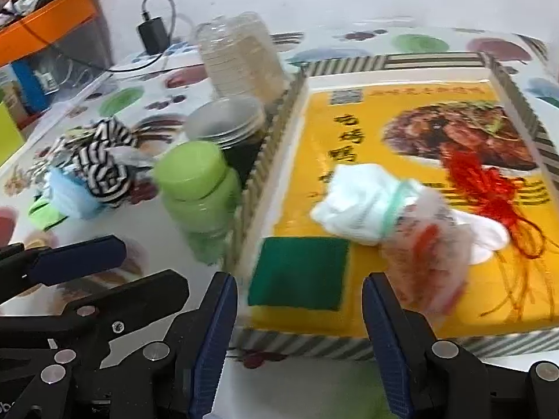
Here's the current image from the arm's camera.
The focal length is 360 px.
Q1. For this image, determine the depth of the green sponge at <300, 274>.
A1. 19.5 centimeters

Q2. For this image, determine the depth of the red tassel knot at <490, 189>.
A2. 23.6 centimeters

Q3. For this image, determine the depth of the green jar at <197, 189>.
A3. 23.7 centimeters

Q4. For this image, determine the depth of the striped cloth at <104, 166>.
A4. 31.4 centimeters

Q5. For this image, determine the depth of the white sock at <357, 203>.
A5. 21.7 centimeters

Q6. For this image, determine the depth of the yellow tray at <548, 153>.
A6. 22.3 centimeters

